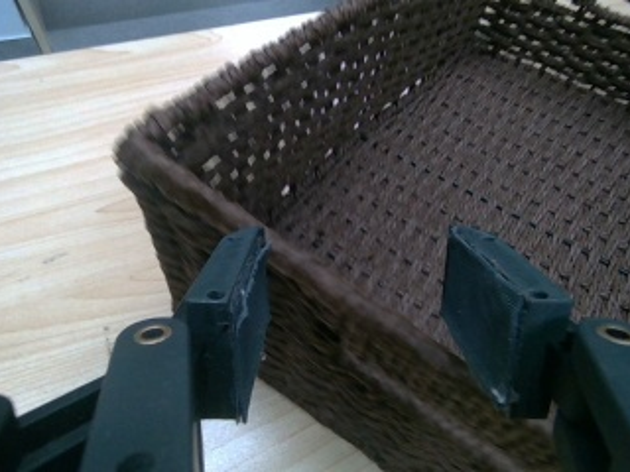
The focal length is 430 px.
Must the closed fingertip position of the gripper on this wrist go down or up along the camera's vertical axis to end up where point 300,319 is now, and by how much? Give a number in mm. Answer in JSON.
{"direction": "down", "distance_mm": 20}

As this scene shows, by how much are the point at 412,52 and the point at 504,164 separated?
106 millimetres

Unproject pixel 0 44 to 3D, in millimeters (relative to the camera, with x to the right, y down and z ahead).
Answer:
(-884, -541, 1176)

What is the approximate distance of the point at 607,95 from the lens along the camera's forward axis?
36.3 cm

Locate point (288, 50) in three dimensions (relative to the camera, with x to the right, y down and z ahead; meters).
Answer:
(-0.013, -0.091, 0.206)

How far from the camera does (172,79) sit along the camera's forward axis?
34.5 centimetres

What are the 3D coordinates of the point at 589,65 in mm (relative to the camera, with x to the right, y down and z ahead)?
(230, -143, 357)

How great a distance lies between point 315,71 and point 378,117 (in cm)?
10.2

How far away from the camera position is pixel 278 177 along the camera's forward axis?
0.248m

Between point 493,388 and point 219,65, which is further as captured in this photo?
point 219,65

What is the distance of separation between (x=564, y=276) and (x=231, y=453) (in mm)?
216

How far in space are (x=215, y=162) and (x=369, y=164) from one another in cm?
13.3

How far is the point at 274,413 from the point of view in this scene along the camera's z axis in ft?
0.677

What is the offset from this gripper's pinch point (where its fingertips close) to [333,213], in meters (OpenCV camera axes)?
(0.002, -0.021, 0.158)

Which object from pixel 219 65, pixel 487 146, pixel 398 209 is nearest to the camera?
pixel 398 209

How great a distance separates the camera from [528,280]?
0.078 meters

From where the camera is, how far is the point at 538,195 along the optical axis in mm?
297

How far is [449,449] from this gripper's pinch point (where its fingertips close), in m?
0.067

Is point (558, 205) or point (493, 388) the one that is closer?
point (493, 388)

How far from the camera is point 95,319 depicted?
8.78 inches

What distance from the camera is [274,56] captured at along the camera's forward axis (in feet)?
0.659

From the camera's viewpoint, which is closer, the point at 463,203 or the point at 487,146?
the point at 463,203

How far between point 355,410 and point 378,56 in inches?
8.56

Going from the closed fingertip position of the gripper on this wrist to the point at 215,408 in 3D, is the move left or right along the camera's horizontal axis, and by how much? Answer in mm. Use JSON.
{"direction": "left", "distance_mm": 27}

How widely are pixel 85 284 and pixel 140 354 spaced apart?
19.9 cm

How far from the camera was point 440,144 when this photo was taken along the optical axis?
0.316 meters

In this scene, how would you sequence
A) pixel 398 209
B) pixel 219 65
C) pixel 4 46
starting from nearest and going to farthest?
pixel 398 209 < pixel 219 65 < pixel 4 46
